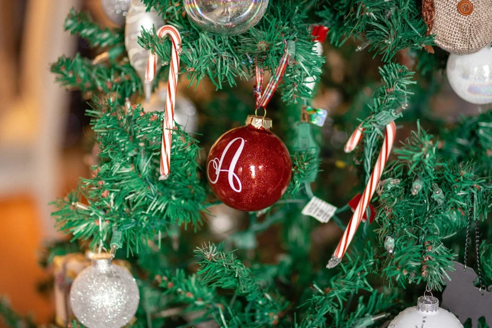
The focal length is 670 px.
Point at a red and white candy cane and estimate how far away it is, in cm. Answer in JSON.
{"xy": [169, 95], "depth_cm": 63.7}
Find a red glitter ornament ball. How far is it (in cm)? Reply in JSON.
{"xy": [249, 166], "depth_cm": 62.3}
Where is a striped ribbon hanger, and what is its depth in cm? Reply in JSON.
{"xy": [272, 82], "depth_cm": 62.2}
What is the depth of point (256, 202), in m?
0.637
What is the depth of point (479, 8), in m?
0.605
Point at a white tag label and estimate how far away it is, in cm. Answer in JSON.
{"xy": [319, 210], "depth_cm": 70.8}
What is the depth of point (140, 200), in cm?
66.8
